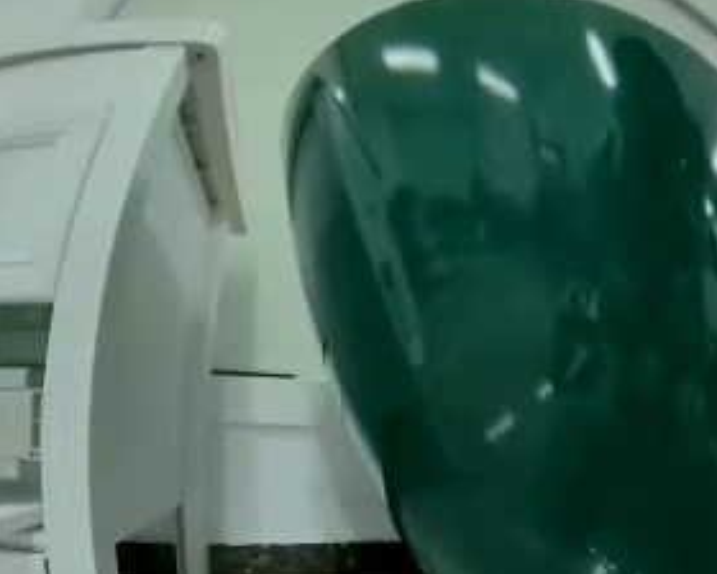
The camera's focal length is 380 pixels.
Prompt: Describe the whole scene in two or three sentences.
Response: A large, rounded, dark green object fills the right side of the view, with lights reflected in its surface. On the left stands a piece of white furniture with a panelled front, and a pale wall with a white lower section is behind them.

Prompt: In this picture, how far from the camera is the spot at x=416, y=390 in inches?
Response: 13.9 in

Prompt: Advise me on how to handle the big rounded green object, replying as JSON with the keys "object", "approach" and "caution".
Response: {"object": "big rounded green object", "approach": "touch it slowly near its edge with soft, clean pads", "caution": "avoid scraping the smooth surface, which could scratch or be slippery"}

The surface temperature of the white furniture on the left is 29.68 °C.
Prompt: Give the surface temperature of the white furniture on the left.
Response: 29.68 °C

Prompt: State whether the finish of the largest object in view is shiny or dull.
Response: shiny

